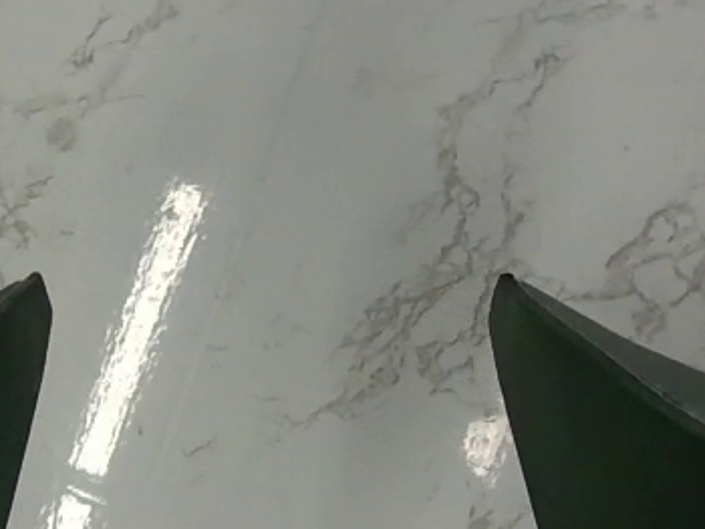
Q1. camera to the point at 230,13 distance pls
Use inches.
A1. Around 11 in.

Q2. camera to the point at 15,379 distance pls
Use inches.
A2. Around 5 in.

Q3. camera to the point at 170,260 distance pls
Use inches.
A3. Around 11 in.

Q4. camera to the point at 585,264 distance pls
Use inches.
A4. Around 11 in.

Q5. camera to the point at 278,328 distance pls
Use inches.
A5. Around 11 in.

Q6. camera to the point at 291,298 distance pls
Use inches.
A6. Around 11 in.

